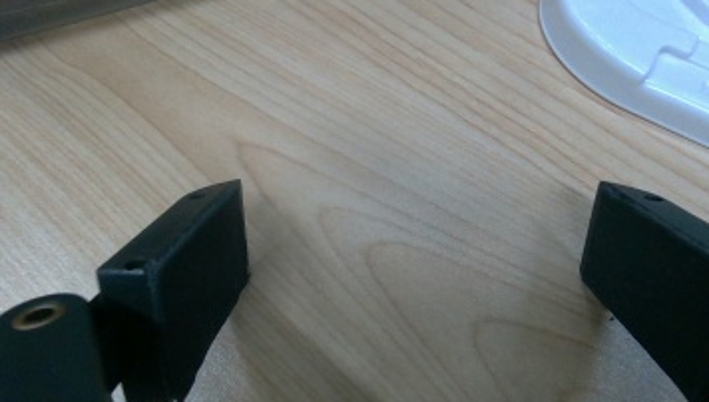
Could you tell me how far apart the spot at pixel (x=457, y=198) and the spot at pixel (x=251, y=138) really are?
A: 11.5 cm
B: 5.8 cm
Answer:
B
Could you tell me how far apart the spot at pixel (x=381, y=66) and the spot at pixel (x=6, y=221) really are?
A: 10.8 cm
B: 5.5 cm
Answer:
A
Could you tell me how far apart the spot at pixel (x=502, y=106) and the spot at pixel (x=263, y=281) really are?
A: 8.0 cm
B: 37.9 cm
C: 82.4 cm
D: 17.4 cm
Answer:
A
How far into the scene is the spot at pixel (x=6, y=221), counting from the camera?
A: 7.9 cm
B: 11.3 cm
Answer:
B
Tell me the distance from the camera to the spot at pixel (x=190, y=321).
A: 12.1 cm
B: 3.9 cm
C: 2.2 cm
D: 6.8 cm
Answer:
D
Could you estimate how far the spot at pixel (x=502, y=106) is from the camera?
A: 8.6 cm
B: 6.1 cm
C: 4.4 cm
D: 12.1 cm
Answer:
D
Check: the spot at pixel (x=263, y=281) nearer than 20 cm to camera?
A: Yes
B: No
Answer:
A
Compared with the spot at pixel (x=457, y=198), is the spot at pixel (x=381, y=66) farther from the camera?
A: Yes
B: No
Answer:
A
